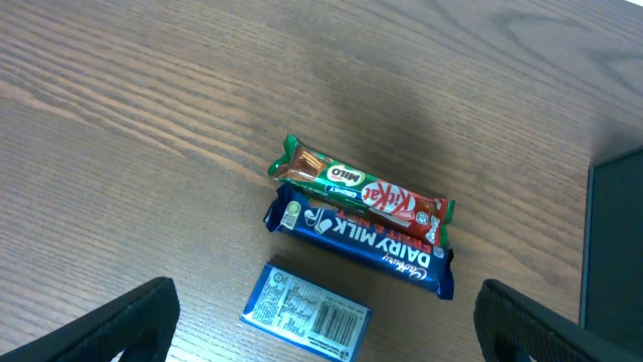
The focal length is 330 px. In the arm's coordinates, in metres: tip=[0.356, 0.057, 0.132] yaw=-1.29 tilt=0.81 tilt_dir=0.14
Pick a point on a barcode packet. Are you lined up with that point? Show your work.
Barcode packet: at (299, 312)
Where the gripper would land if lowered vertically: (295, 296)
Offset right in the image ≈ 0.004 m
Offset up in the image ≈ -0.009 m
Image right, in the arm's axes = (cos(yaw), sin(yaw)) = (cos(-1.29), sin(-1.29)) = (0.277, -0.961)
Image up, in the arm's axes = (-sin(yaw), cos(yaw)) = (0.961, 0.277)
Move = offset right · image right + offset up · image up = 0.004 · (0.277, -0.961) + (-0.009) · (0.961, 0.277) = (-0.008, -0.006) m
Target = tip + move = (0.356, 0.057) + (-0.008, -0.006) = (0.348, 0.051) m
Distance to move = √((-0.008)² + (-0.006)²) = 0.010 m
Lined up (within 0.02 m)? 0.010 < 0.02, so yes
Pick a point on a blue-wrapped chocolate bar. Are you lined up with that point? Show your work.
Blue-wrapped chocolate bar: at (340, 231)
Where the gripper would land if lowered vertically: (295, 296)
Offset right in the image ≈ 0.030 m
Offset up in the image ≈ 0.043 m
Image right, in the arm's axes = (cos(yaw), sin(yaw)) = (cos(-1.29), sin(-1.29)) = (0.277, -0.961)
Image up, in the arm's axes = (-sin(yaw), cos(yaw)) = (0.961, 0.277)
Move = offset right · image right + offset up · image up = 0.030 · (0.277, -0.961) + 0.043 · (0.961, 0.277) = (0.050, -0.017) m
Target = tip + move = (0.356, 0.057) + (0.050, -0.017) = (0.406, 0.040) m
Distance to move = √(0.050² + (-0.017)²) = 0.053 m
Lined up (within 0.02 m)? 0.053 ≥ 0.02, so no
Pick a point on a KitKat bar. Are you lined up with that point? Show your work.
KitKat bar: at (416, 214)
Where the gripper would land if lowered vertically: (295, 296)
Offset right in the image ≈ 0.086 m
Offset up in the image ≈ 0.056 m
Image right, in the arm's axes = (cos(yaw), sin(yaw)) = (cos(-1.29), sin(-1.29)) = (0.277, -0.961)
Image up, in the arm's axes = (-sin(yaw), cos(yaw)) = (0.961, 0.277)
Move = offset right · image right + offset up · image up = 0.086 · (0.277, -0.961) + 0.056 · (0.961, 0.277) = (0.078, -0.067) m
Target = tip + move = (0.356, 0.057) + (0.078, -0.067) = (0.434, -0.010) m
Distance to move = √(0.078² + (-0.067)²) = 0.103 m
Lined up (within 0.02 m)? 0.103 ≥ 0.02, so no
